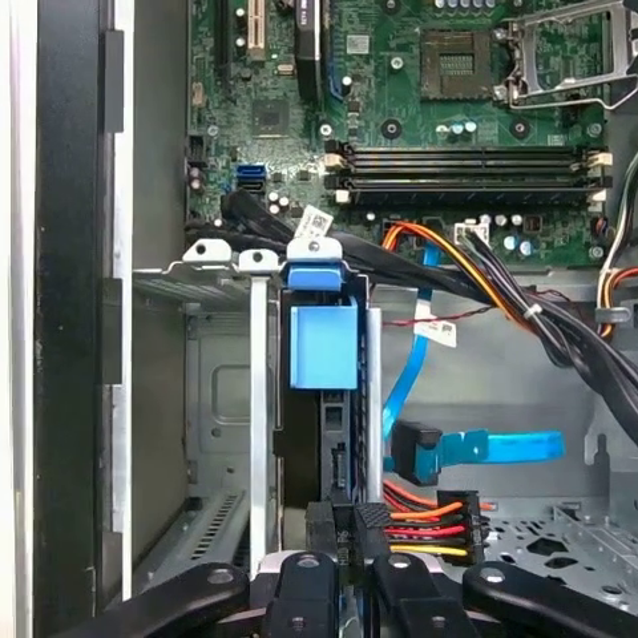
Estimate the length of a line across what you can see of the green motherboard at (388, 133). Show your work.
Physical size ~ 24.2 cm
Edges: (190, 133), (604, 133)
Size in pixels = 604 - 190 = 414 px
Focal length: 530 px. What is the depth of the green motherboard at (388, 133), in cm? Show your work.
Distance from the camera = focal length * physical size / size in pixels = 530 * 24.2 / 414 = 31.0 cm
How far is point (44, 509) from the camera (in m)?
0.15
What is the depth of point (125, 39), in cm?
16.1
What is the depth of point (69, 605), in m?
0.15
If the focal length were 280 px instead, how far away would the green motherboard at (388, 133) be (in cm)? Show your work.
Distance from the camera = focal length * physical size / size in pixels = 280 * 24.2 / 414 = 16.4 cm
